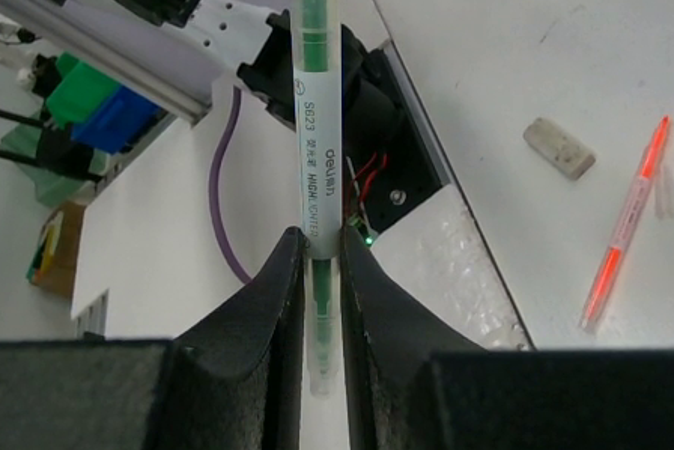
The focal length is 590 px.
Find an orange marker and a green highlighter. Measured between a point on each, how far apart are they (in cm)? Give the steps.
Orange marker: pixel (640, 190), depth ≈ 36.0 cm
Green highlighter: pixel (315, 24), depth ≈ 11.5 cm
Offset in the image plane ≈ 19.9 cm
Depth offset = 36.0 - 11.5 = 24.5 cm
Straight-line distance = √(offset in the image plane² + depth offset²) = √(19.9² + 24.5²) = 31.6 cm
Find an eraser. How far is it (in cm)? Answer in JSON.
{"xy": [549, 140], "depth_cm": 41.7}
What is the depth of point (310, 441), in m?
0.452
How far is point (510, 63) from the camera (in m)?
0.487
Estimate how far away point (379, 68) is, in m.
0.587
